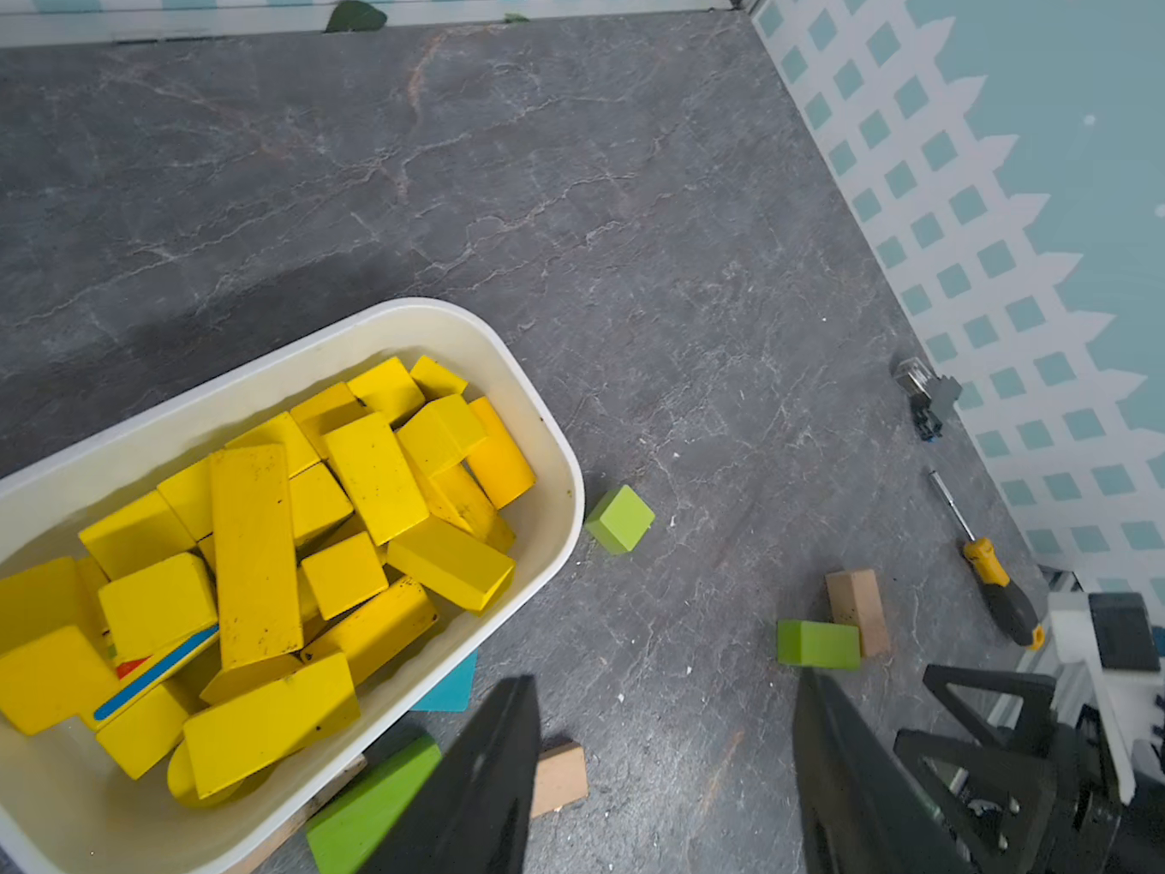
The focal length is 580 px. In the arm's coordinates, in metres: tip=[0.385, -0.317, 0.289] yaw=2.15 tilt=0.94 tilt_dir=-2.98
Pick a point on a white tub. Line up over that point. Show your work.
White tub: pixel (56, 812)
Spot straight below the gripper: (432, 649)
Error right in the picture ≈ -0.124 m
Error up in the picture ≈ -0.048 m
Picture right, in the arm's axes = (cos(yaw), sin(yaw)) = (cos(2.15), sin(2.15)) = (-0.547, 0.837)
Picture up, in the arm's axes = (-sin(yaw), cos(yaw)) = (-0.837, -0.547)
Move = error right · picture right + error up · picture up = -0.124 · (-0.547, 0.837) + (-0.048) · (-0.837, -0.547) = (0.108, -0.078) m
New position = tip + move = (0.385, -0.317) + (0.108, -0.078) = (0.493, -0.395) m
Distance to move = √(0.108² + (-0.078)²) = 0.133 m
Already lined up (within 0.02 m)? 0.133 ≥ 0.02, so no
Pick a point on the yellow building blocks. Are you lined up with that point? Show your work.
Yellow building blocks: pixel (258, 564)
Spot straight below the gripper: (432, 649)
Error right in the picture ≈ -0.080 m
Error up in the picture ≈ 0.035 m
Picture right, in the arm's axes = (cos(yaw), sin(yaw)) = (cos(2.15), sin(2.15)) = (-0.547, 0.837)
Picture up, in the arm's axes = (-sin(yaw), cos(yaw)) = (-0.837, -0.547)
Move = error right · picture right + error up · picture up = -0.080 · (-0.547, 0.837) + 0.035 · (-0.837, -0.547) = (0.014, -0.086) m
New position = tip + move = (0.385, -0.317) + (0.014, -0.086) = (0.399, -0.403) m
Distance to move = √(0.014² + (-0.086)²) = 0.087 m
Lined up (within 0.02 m)? 0.087 ≥ 0.02, so no
